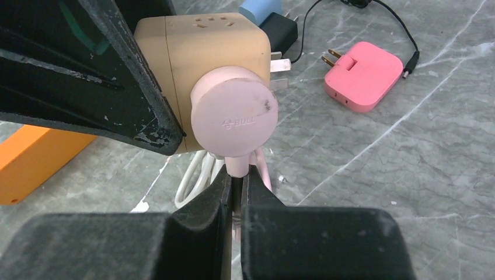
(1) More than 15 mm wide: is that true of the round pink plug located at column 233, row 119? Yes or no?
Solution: yes
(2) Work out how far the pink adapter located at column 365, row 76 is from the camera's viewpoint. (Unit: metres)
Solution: It's about 0.244 m away.
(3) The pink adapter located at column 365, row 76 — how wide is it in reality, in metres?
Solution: I'd put it at 0.059 m.
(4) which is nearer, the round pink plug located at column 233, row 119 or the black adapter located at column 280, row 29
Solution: The round pink plug, I think.
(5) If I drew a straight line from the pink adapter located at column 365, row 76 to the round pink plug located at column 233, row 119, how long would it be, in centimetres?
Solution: roughly 19.4 cm
